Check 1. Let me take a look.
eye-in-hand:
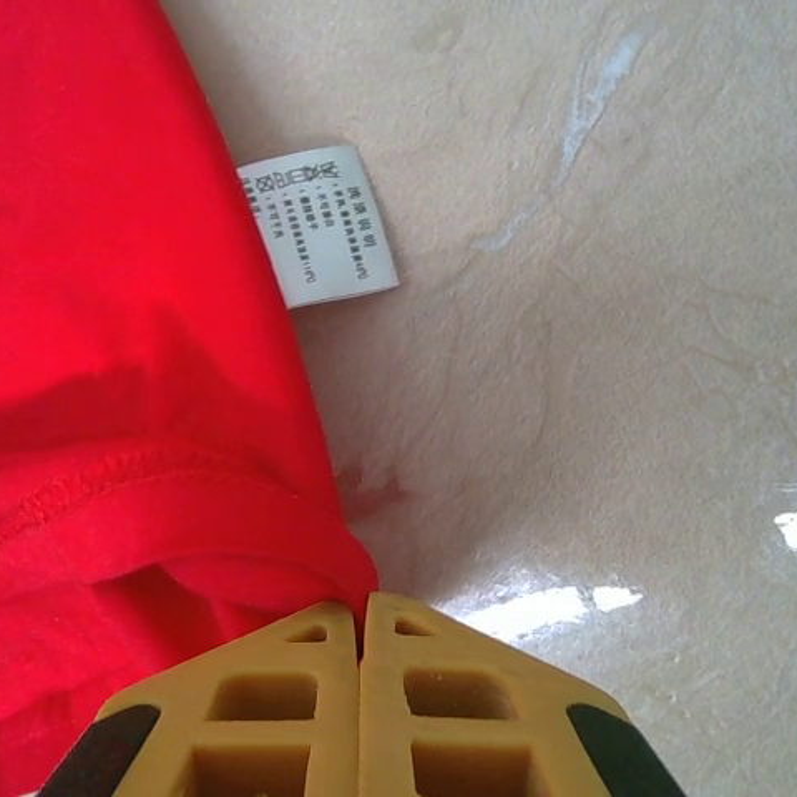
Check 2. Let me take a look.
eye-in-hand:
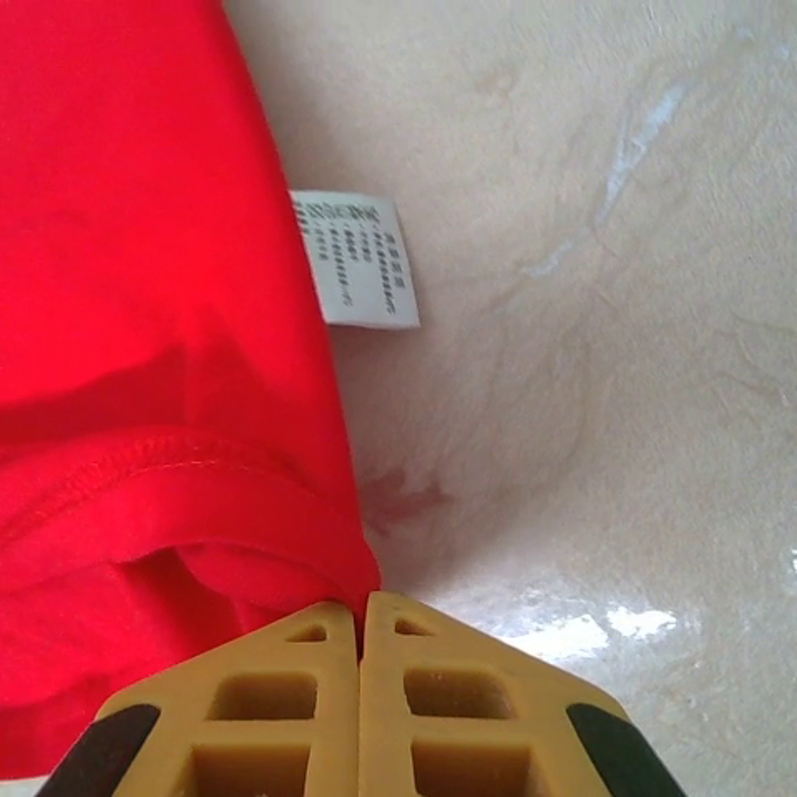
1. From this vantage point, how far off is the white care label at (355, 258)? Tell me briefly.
14.4 centimetres, roughly.
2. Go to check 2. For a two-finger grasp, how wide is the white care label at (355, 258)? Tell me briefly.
About 2.1 centimetres.
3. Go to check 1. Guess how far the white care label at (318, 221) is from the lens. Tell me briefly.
13.2 centimetres from the camera.
